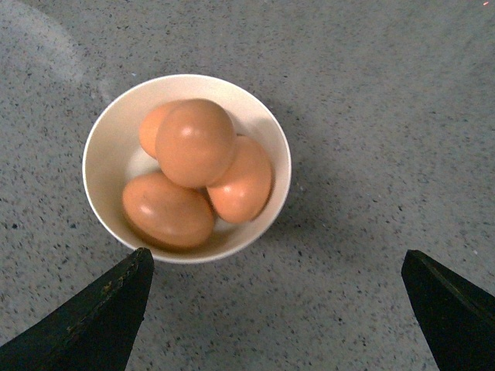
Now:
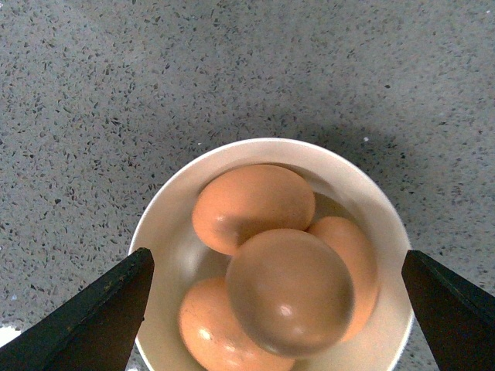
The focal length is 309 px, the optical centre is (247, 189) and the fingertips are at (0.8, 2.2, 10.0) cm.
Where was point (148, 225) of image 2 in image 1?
[101, 132]
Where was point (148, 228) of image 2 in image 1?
[100, 133]
